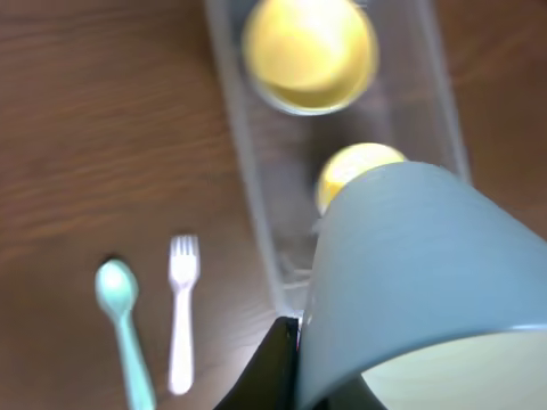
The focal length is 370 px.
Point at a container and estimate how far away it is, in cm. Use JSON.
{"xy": [401, 115], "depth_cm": 41.6}
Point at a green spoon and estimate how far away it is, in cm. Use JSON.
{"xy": [115, 280], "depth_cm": 36.3}
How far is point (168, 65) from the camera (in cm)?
38.6
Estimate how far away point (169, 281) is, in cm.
37.9
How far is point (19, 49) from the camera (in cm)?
36.8
